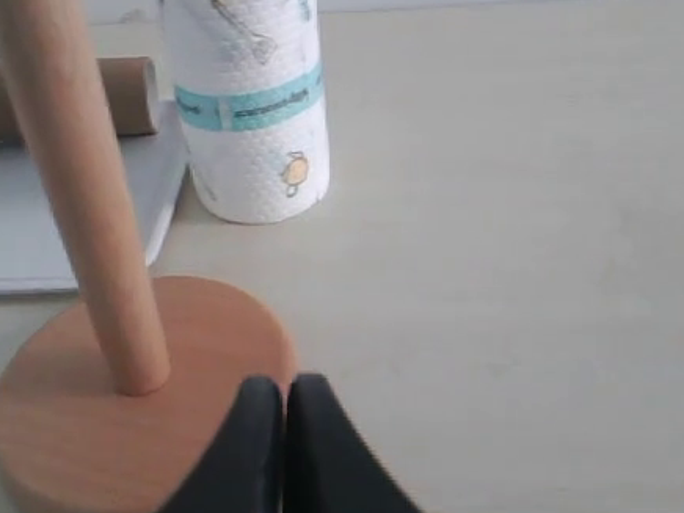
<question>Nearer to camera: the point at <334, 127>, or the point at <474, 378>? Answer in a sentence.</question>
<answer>I'd say the point at <474, 378>.</answer>
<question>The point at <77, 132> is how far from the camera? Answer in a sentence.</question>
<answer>It's roughly 22.9 centimeters from the lens.</answer>
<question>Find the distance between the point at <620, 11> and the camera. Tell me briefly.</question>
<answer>Somewhere near 61.5 centimeters.</answer>
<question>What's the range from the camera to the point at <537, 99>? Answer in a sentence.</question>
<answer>The camera is 51.8 centimeters from the point at <537, 99>.</answer>
